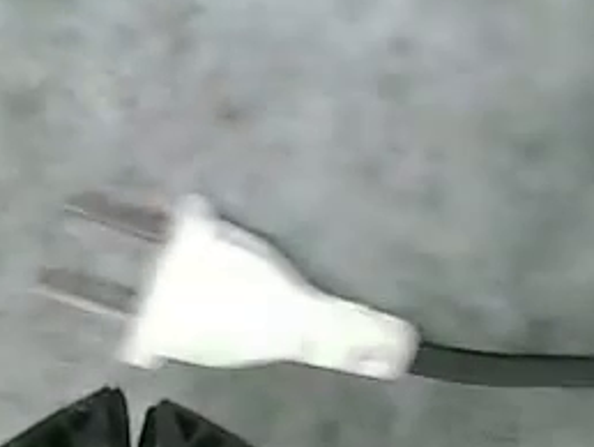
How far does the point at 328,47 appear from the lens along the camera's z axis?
145 mm

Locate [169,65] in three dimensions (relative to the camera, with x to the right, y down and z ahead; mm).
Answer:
(-18, -22, 142)

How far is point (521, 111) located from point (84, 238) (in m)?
0.066

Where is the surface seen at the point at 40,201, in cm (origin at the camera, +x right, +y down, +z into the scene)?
(-3.7, -0.3, 14.6)

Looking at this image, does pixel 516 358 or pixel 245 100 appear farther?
pixel 516 358

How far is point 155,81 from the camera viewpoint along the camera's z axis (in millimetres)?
143

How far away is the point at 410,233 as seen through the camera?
158 millimetres

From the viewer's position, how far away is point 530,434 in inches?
6.93

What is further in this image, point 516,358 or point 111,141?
point 516,358

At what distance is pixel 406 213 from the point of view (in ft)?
0.514

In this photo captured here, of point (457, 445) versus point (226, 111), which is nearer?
point (226, 111)

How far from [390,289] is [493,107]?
31mm

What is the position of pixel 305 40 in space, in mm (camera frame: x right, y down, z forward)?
(1, -25, 144)

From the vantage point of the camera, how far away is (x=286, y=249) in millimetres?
156

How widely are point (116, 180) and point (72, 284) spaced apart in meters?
0.018

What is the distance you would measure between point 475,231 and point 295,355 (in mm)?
33

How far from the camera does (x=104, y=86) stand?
0.142 meters

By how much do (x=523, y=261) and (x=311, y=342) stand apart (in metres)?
0.035

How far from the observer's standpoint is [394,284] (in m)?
0.161

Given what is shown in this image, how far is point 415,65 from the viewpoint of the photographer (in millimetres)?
148

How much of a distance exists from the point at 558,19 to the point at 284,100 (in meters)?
0.040
